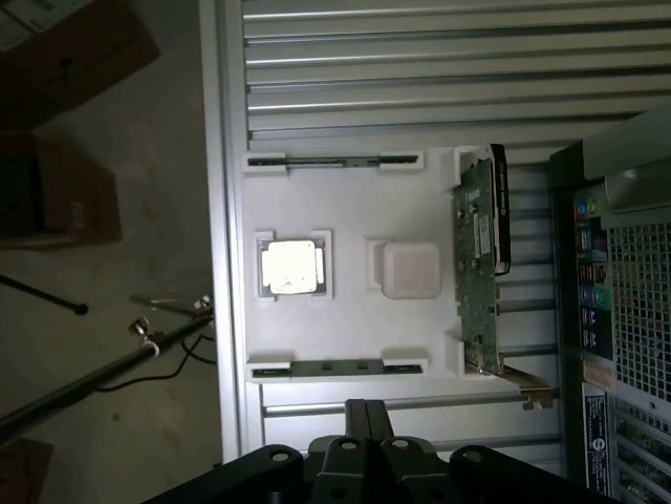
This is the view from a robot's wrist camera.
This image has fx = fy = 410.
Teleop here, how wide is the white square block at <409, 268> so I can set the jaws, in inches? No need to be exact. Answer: 1
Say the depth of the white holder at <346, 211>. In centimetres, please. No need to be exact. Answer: 35
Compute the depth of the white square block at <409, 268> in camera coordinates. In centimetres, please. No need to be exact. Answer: 21
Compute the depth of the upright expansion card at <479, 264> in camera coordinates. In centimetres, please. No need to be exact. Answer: 29
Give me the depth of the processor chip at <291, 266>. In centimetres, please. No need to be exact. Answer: 33
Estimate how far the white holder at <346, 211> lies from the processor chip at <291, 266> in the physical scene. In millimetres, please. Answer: 65
